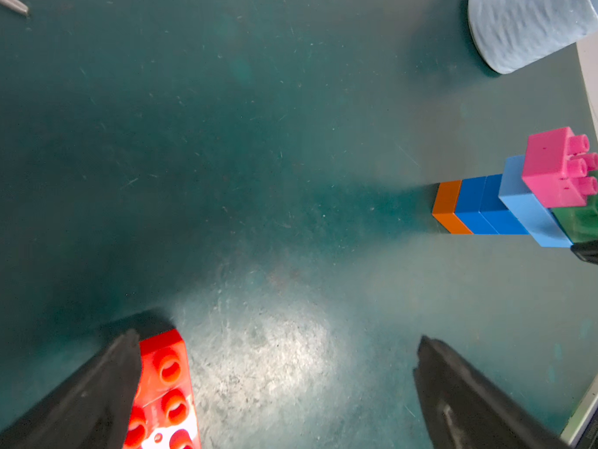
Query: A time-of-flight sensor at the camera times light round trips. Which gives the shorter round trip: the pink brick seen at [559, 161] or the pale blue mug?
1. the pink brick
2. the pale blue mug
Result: 1
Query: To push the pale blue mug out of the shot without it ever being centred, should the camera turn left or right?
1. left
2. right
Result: 1
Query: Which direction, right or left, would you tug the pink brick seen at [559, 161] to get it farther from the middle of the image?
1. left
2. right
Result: 2
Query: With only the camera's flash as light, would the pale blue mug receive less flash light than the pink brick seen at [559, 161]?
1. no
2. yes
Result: 2
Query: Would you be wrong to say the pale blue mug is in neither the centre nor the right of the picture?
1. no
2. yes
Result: 2
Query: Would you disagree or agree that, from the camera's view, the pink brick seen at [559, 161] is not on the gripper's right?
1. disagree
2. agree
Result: 1
